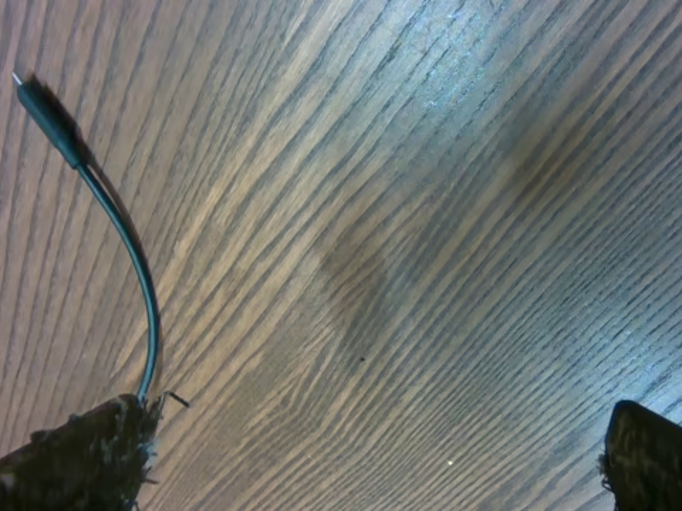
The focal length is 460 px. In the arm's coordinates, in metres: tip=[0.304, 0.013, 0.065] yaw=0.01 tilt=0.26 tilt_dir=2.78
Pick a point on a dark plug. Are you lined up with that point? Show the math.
Dark plug: pixel (40, 101)
Going straight down, the gripper lands at: (436, 285)
Gap right in the picture: about -0.159 m
Gap up in the picture: about 0.062 m
Picture right, in the arm's axes = (cos(yaw), sin(yaw)) = (cos(0.01), sin(0.01)) = (1.000, 0.010)
Picture up, in the arm's axes = (-sin(yaw), cos(yaw)) = (-0.010, 1.000)
Move = gap right * picture right + gap up * picture up = -0.159 * (1.000, 0.010) + 0.062 * (-0.010, 1.000) = (-0.160, 0.060) m
Goal = tip + move = (0.304, 0.013) + (-0.160, 0.060) = (0.144, 0.073) m
Distance to move = sqrt((-0.160)^2 + 0.060^2) = 0.171 m
Lined up (within 0.02 m)? 0.171 >= 0.02, so no
